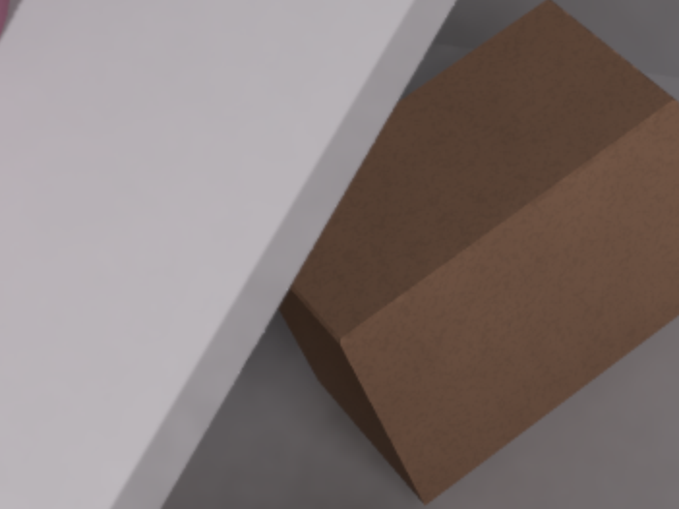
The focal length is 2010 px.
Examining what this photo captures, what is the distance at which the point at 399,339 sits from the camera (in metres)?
0.43

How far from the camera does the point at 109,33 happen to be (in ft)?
0.87

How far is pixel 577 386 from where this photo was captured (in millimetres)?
471

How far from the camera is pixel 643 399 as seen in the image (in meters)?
0.47

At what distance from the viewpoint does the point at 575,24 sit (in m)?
0.46

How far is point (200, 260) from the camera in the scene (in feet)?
0.77

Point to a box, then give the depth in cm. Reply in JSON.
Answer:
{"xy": [501, 248], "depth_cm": 43.0}

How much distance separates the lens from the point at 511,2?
0.53 m
